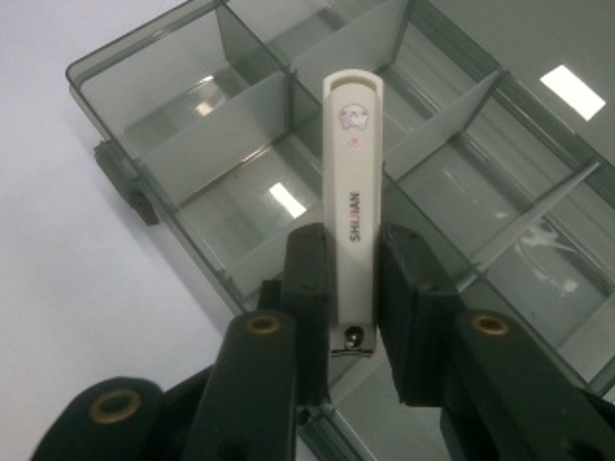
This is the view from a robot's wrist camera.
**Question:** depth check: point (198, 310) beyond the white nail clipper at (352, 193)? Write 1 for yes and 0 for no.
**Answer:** 1

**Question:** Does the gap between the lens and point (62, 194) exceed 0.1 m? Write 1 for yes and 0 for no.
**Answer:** 1

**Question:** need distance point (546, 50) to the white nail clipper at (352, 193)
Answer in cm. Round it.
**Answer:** 18

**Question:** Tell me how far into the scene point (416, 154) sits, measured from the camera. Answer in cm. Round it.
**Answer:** 16

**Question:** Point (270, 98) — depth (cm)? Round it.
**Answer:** 16

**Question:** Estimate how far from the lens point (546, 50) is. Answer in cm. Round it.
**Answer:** 21

